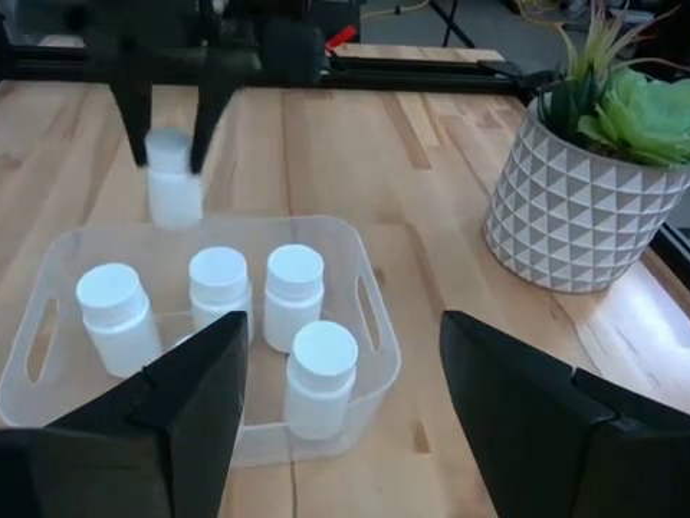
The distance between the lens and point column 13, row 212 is 40.7 cm.
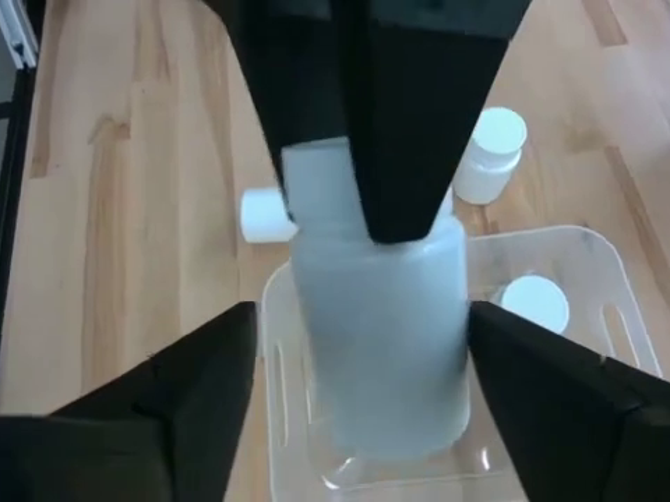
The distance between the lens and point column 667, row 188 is 34.2 cm.
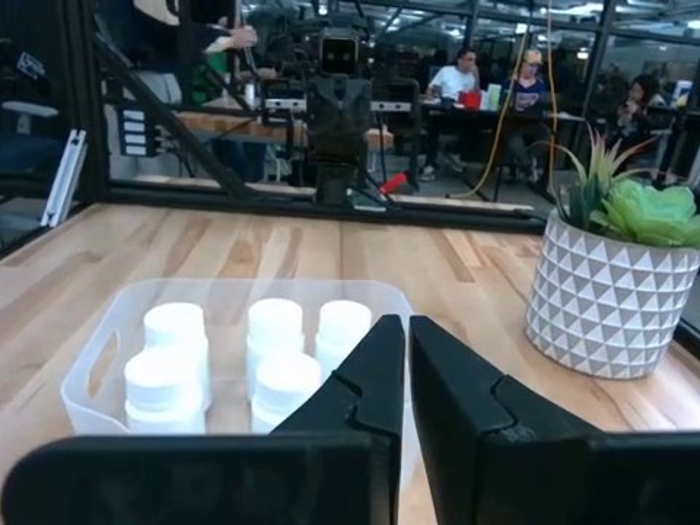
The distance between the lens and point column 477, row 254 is 67.6 cm.
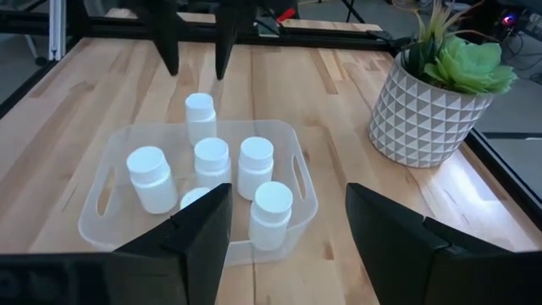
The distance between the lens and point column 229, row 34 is 24.7 cm.
